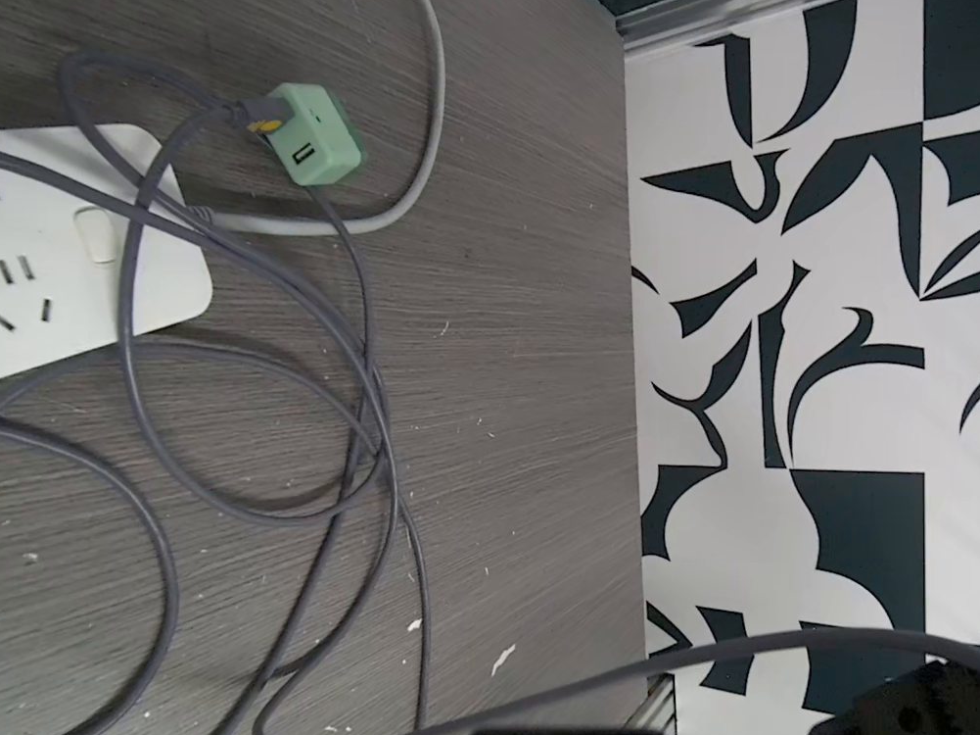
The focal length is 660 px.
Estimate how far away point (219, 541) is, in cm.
32.0
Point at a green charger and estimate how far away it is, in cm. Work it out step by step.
Position in the image: (319, 148)
Endpoints: (275, 150), (345, 113)
Size in pixels = √((345 - 275)² + (150 - 113)²) = 79 px
Actual size ≈ 4.2 cm
Depth = focal length · actual size / size in pixels = 660 · 4.2 / 79 = 35.1 cm
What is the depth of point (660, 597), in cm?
85.3
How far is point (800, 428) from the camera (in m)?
0.744
